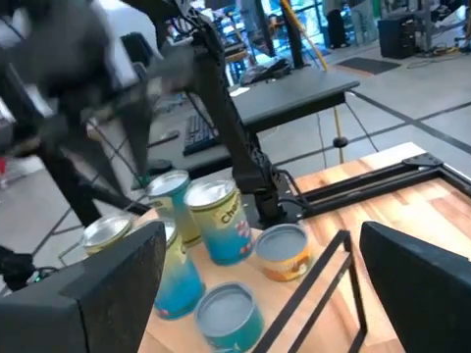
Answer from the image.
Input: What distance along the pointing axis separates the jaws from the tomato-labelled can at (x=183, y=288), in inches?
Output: 7.6
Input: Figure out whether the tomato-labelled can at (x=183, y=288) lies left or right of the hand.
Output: left
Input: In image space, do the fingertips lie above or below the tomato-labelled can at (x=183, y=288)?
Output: above
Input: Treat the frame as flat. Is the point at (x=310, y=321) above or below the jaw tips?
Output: below
